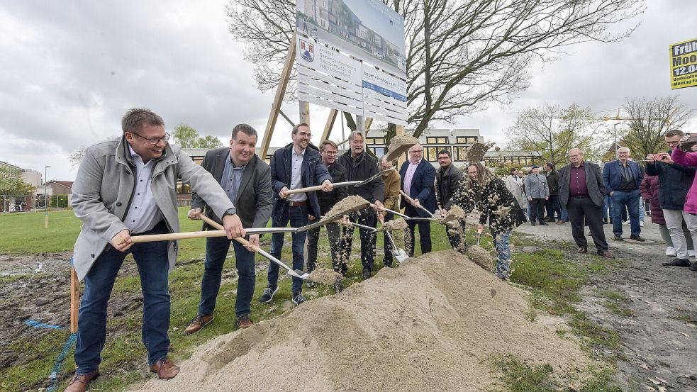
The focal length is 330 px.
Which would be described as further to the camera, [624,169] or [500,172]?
[500,172]

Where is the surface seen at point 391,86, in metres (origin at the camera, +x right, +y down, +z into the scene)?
(0.89, -2.28, 6.93)

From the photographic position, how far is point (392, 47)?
6.95m

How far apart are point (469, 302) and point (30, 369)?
3432mm

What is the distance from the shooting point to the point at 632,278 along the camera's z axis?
14.0ft

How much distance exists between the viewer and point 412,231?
16.0 ft

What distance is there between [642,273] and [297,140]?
4894 mm

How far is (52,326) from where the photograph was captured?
318 cm

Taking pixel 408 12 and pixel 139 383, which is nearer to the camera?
pixel 139 383

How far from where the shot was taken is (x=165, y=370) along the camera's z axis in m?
2.17

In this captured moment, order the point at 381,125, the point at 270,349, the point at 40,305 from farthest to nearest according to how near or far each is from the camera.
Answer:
the point at 381,125 → the point at 40,305 → the point at 270,349

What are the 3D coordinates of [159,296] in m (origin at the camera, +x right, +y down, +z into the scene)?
(-1.30, 0.69, 2.29)

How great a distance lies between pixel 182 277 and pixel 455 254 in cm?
379

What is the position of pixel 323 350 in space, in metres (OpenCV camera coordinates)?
(-0.15, 0.94, 2.03)

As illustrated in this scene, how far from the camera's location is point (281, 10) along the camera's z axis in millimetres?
9508

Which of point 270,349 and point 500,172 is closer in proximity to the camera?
point 270,349

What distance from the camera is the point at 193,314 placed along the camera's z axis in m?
3.34

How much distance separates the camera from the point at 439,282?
3.13 m

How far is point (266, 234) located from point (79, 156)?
33182 millimetres

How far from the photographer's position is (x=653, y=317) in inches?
119

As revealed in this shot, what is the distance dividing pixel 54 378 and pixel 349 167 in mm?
3441

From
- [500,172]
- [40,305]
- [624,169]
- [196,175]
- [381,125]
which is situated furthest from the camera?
[381,125]

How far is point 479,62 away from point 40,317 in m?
11.2
